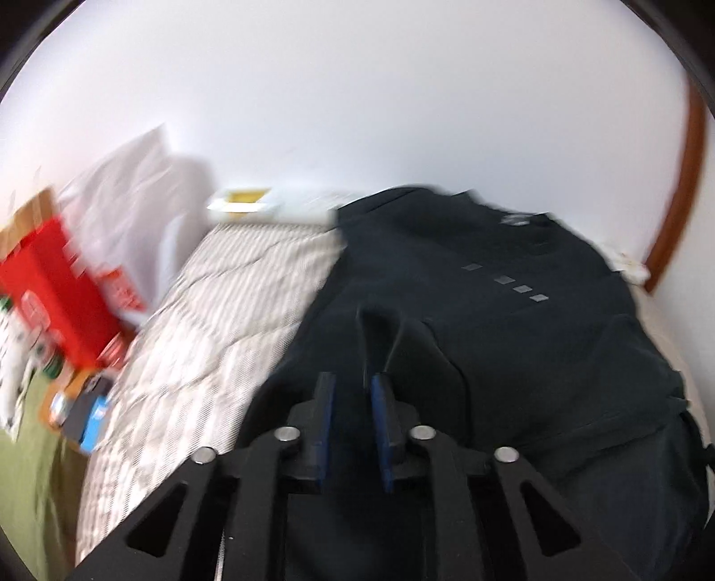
* **point column 366, row 273 range from camera:** 10.6 in
* **point column 161, row 202 or point column 509, row 229 farther away:** point column 509, row 229
* **measured depth of point column 480, row 199:** 14.6 in
